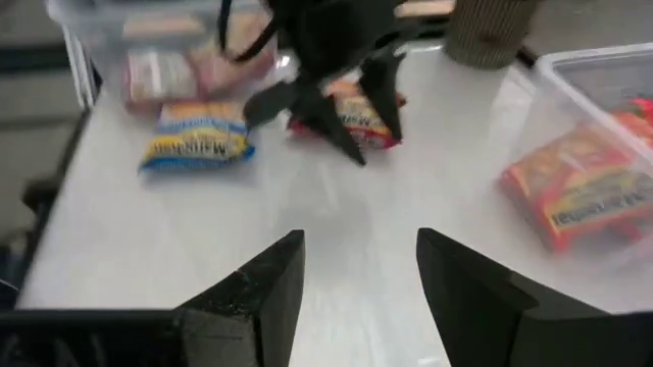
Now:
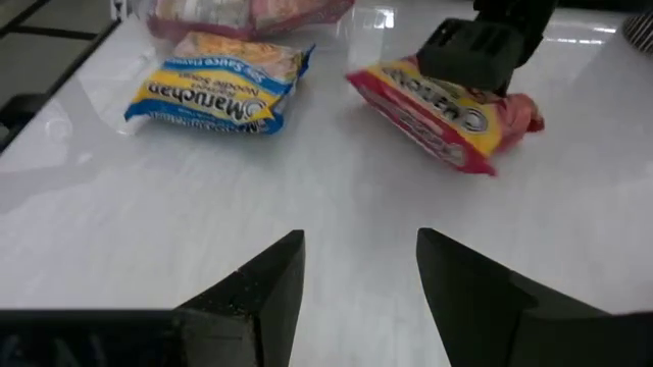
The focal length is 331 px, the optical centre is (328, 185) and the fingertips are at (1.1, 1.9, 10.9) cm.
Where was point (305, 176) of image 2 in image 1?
[277, 183]
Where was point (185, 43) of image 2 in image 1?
[165, 114]
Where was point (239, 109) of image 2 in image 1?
[222, 148]
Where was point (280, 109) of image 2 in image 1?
[249, 141]
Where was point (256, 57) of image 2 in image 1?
[218, 112]
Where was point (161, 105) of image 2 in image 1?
[165, 159]
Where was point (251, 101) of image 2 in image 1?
[228, 141]
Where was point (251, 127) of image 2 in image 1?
[233, 159]
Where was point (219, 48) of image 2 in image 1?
[191, 112]
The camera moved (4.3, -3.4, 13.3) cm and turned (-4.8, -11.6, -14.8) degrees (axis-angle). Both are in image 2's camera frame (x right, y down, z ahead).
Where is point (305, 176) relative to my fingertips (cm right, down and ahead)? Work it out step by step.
Match in image 1: (277, 183)
Lens distortion: small
With the camera's turn undone = (277, 183) rotated by (4.8, 11.6, 14.8) degrees = (349, 151)
Shift in x = 349 - 305 = 44 px
Pixels from centre = 349 - 328 = 21 px
Depth = (focal length * move right - pixels from centre * move ahead) / shift = (331 * 4.3 - 21 * 13.3) / 44 = (1423.3 - 279.3) / 44 = 1144 / 44 = 26.0 cm
Right of the camera = (x - centre x) * depth / focal length = (305 - 328) * 26.0 / 331 = -1.8 cm
Down from the camera = (y - centre y) * depth / focal length = (176 - 185) * 26.0 / 331 = -0.7 cm
Offset = (right, down, depth) - fingertips = (-1.8, -0.7, 26.0) - (1.1, 1.9, 10.9) = (-2.9, -2.6, 15.1) cm
If I closed now, would that point be between the fingertips? no
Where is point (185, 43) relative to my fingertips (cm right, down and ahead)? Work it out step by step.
Match in image 1: (165, 114)
Lens distortion: small
With the camera's turn undone = (165, 114) rotated by (4.8, 11.6, 14.8) degrees = (263, 61)
Shift in x = 263 - 185 = 78 px
Pixels from centre = 263 - 328 = -65 px
Depth = (focal length * move right - pixels from centre * move ahead) / shift = (331 * 4.3 - (-65) * 13.3) / 78 = (1423.3 - (-864.5)) / 78 = 2287.8 / 78 = 29.3 cm
Right of the camera ~ -12.7 cm
Down from the camera ~ -12.7 cm
Offset = (right, down, depth) - fingertips = (-12.7, -12.7, 29.3) - (1.1, 1.9, 10.9) = (-13.8, -14.6, 18.4) cm
If I closed now, would that point be between the fingertips? no
